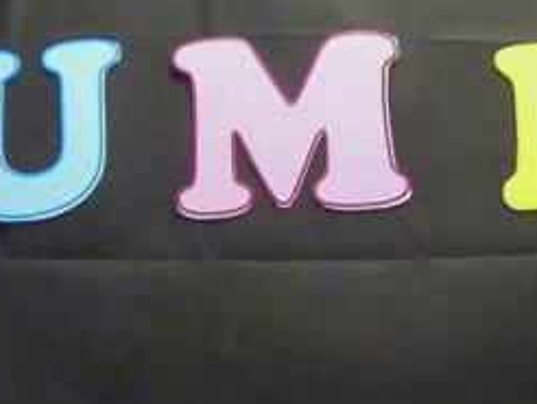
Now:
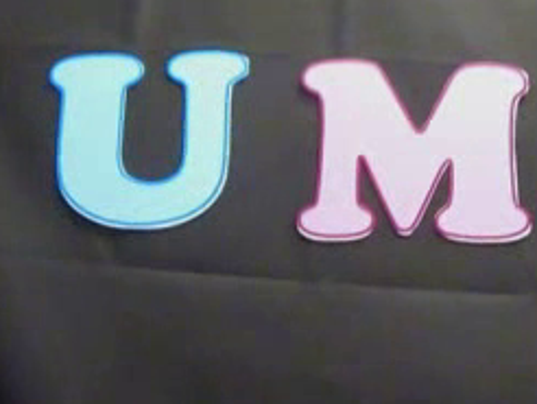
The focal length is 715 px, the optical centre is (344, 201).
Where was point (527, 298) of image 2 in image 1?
[413, 262]
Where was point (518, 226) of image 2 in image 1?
[398, 190]
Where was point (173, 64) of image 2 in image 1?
[47, 56]
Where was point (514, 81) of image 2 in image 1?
[384, 48]
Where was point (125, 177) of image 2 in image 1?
[7, 171]
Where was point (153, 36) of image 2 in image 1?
[27, 29]
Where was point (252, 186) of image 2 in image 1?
[130, 170]
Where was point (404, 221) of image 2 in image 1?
[283, 194]
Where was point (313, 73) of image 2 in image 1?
[183, 54]
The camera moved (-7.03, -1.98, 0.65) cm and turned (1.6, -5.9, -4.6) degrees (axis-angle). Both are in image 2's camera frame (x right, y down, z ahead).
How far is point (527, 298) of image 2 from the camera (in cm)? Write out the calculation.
Same point in image 1: (413, 262)
Lens distortion: too large to triangulate
Depth ~ 100.5 cm
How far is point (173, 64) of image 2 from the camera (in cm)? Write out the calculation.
Same point in image 1: (47, 56)
Lens distortion: too large to triangulate
Depth ~ 108.9 cm
